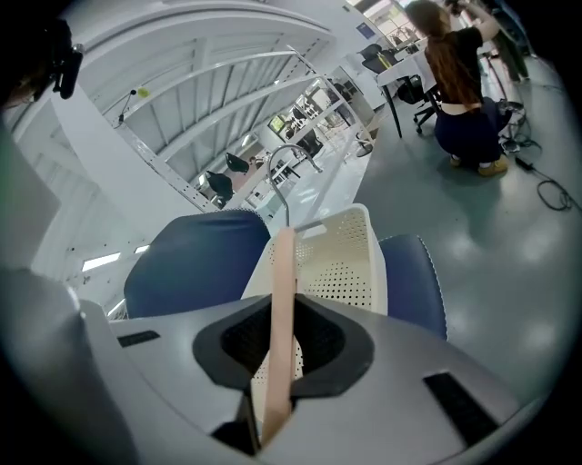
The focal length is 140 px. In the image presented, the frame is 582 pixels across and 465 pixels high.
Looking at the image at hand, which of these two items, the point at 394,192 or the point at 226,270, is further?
the point at 394,192

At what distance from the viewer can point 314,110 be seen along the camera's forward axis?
4.030m

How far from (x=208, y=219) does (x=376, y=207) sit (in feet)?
3.398

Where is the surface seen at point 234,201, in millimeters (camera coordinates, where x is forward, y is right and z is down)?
(654, -281, -138)

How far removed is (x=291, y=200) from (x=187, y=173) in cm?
92.3

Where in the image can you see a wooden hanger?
(283, 291)

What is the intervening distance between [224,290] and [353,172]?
2.194 metres

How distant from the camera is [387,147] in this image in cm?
125.4

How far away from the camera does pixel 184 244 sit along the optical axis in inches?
11.79

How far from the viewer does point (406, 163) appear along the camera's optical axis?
90.2cm

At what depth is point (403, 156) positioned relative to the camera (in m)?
0.971

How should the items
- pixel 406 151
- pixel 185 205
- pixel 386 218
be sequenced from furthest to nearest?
pixel 406 151, pixel 386 218, pixel 185 205

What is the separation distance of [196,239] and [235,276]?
14.3 cm

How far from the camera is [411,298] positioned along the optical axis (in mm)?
168

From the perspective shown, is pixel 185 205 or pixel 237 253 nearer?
pixel 237 253

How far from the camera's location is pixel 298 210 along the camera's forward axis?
102.6cm

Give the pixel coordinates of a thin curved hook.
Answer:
(276,191)

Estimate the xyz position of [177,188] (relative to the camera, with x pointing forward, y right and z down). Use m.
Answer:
(0.511, -0.512, -0.184)

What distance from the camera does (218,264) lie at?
0.327 m
